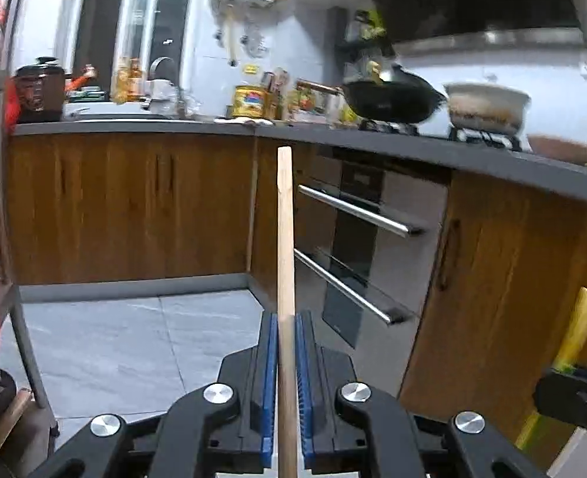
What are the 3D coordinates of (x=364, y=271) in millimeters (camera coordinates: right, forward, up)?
(183, 914, -84)

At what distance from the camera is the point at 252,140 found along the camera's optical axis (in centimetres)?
154.0

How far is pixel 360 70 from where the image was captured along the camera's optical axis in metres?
1.68

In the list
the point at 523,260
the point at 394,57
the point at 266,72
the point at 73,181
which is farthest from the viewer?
the point at 266,72

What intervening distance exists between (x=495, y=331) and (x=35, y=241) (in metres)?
1.60

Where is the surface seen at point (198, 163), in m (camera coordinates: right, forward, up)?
(-0.401, 1.467, 0.317)

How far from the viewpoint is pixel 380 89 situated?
1038 millimetres

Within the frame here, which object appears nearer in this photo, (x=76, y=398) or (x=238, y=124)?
(x=76, y=398)

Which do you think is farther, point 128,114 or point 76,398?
point 128,114

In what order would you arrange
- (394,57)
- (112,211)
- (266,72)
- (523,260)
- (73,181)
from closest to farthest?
(523,260), (73,181), (112,211), (394,57), (266,72)

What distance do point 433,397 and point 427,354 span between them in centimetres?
9.8

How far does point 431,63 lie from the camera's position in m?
1.30

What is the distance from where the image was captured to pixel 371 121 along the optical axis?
120.0 centimetres

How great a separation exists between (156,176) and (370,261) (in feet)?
3.17

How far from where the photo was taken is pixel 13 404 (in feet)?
1.79

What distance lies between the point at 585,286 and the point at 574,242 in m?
0.07

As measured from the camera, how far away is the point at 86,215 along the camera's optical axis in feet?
4.30

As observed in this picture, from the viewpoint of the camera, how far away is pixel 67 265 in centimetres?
133.2

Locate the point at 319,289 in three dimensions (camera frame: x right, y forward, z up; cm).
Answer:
(8.2, 112.8, -16.0)

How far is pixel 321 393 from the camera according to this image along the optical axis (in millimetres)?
80

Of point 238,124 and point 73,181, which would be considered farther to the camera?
point 238,124

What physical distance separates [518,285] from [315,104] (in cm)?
153.7

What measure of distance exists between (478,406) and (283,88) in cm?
173.4
